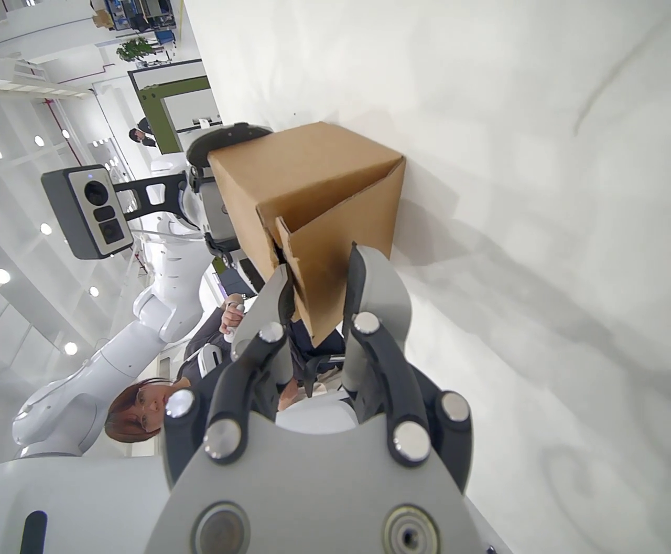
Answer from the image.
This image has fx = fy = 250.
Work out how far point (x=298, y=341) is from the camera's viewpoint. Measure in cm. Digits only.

84.3

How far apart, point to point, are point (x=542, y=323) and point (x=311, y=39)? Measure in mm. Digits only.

194

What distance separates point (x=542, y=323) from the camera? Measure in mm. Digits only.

89

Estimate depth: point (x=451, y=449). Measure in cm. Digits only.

5.7

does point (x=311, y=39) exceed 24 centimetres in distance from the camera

no

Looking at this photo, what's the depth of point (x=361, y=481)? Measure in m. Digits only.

0.048

